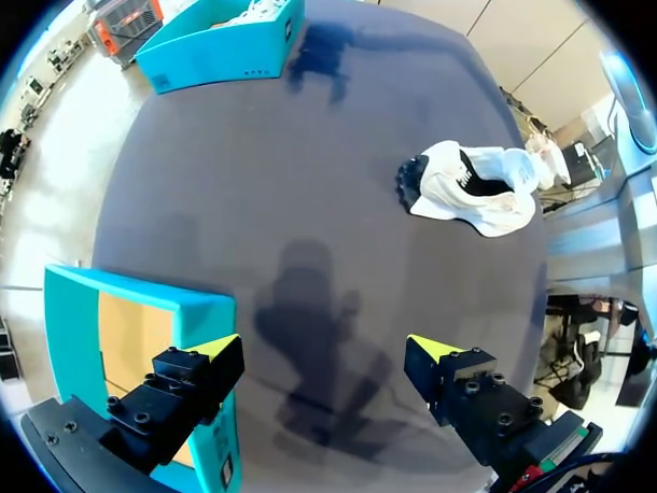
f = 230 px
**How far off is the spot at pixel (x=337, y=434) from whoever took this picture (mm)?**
About 260 mm from the camera.

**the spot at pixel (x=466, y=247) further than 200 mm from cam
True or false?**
true

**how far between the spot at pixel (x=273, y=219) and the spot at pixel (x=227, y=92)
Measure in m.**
~0.292 m

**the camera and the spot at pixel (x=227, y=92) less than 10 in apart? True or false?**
false

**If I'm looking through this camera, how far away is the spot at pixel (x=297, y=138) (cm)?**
That's 32.9 cm.

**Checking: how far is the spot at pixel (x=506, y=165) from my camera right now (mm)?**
244 mm or so.

